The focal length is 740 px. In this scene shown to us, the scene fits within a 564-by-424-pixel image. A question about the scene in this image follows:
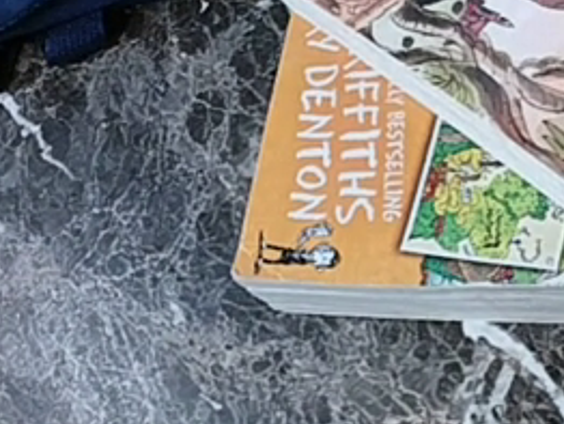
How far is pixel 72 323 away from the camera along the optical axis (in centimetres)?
23.7

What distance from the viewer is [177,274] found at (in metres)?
0.227

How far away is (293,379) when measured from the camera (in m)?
0.201

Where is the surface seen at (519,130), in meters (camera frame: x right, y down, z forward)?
(0.052, -0.018, 0.156)

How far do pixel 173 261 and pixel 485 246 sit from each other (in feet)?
0.338

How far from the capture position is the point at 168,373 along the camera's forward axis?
21.7 centimetres

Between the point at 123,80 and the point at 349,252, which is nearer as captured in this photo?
the point at 349,252

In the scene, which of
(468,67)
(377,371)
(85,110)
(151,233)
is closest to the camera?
(468,67)

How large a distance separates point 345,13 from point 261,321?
8.9 cm

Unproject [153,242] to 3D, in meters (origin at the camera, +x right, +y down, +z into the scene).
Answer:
(-0.041, 0.010, 0.235)

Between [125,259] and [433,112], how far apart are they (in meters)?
0.113

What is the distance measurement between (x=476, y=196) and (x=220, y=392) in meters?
0.092

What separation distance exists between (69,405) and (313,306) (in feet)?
0.299

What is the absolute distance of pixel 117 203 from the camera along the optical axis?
0.247 metres

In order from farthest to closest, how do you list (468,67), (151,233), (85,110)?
1. (85,110)
2. (151,233)
3. (468,67)

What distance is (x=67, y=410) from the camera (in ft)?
0.741

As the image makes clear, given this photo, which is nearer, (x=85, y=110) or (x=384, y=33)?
(x=384, y=33)

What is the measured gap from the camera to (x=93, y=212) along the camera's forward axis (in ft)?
0.819

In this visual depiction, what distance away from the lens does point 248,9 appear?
25.7 cm

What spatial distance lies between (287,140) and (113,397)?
96 mm

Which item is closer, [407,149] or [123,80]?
[407,149]

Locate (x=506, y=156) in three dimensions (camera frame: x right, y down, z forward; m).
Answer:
(0.051, -0.013, 0.163)

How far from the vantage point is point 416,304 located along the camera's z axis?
17.9cm
